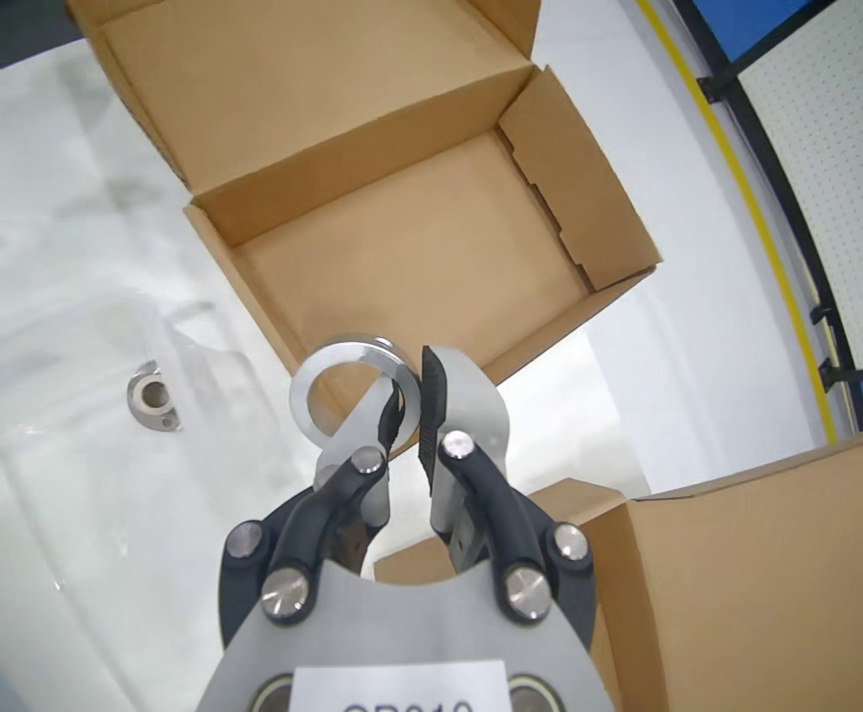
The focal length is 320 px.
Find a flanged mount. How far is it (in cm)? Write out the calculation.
Location: (154, 404)
Endpoints: (138, 371), (161, 431)
Size in the image = √((161 - 138)² + (431 - 371)²) = 64 px
True size ≈ 5.0 cm
Depth = focal length × true size / size in the image = 320 × 5.0 / 64 = 25.0 cm
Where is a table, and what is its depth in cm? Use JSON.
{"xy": [81, 270], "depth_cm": 24.0}
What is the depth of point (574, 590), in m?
0.061
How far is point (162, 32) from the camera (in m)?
0.212
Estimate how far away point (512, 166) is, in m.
0.336
